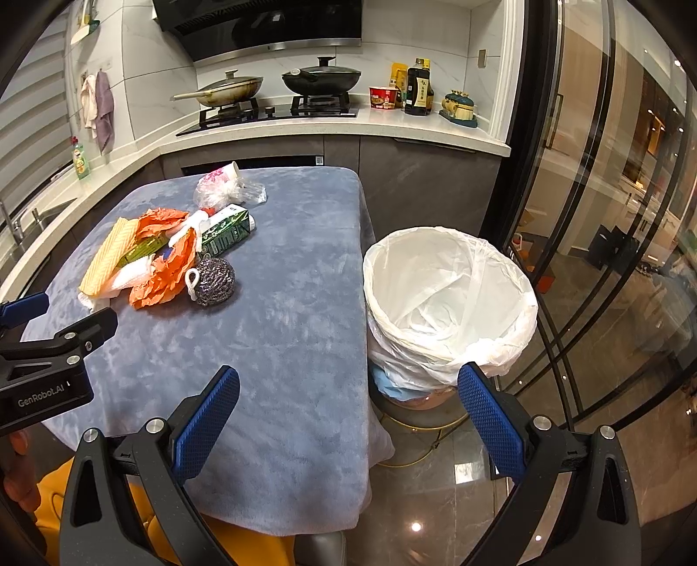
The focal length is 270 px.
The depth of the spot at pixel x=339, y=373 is 26.1 cm.
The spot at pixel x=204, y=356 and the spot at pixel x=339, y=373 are 14.8 cm apart.
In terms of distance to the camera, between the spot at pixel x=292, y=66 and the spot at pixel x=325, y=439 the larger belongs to the spot at pixel x=292, y=66.
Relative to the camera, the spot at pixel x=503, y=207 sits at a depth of 86.5 cm.
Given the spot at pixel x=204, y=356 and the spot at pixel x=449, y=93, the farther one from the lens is the spot at pixel x=449, y=93.
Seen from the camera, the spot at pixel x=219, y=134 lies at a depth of 75.4 cm.
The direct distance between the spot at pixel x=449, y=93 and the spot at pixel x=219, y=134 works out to 111.2 cm.
